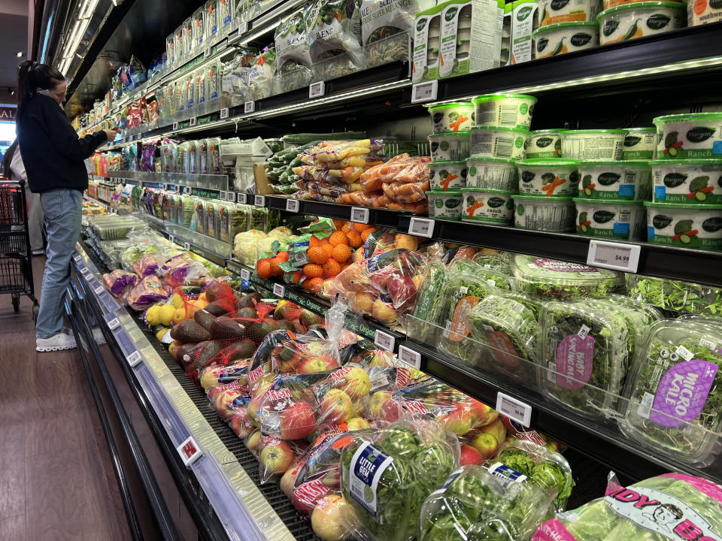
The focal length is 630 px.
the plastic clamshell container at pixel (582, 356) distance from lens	1.013m
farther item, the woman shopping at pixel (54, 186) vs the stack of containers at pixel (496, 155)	the woman shopping
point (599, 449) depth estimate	0.939m
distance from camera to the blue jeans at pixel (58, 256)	3.195m
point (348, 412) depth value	1.376m
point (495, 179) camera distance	1.180m
